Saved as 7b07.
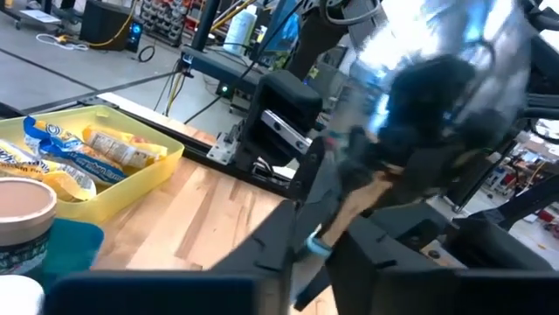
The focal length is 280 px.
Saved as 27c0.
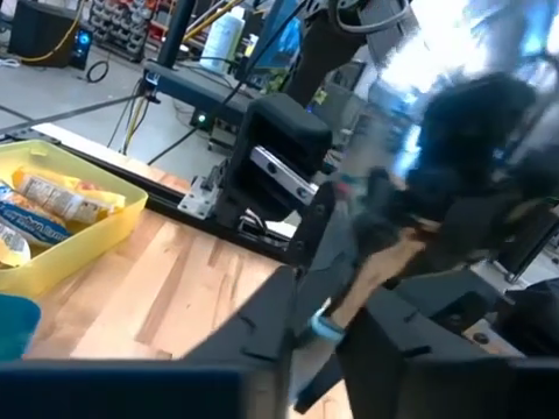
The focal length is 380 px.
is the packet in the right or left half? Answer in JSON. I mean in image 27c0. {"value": "left"}
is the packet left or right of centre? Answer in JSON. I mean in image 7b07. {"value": "left"}
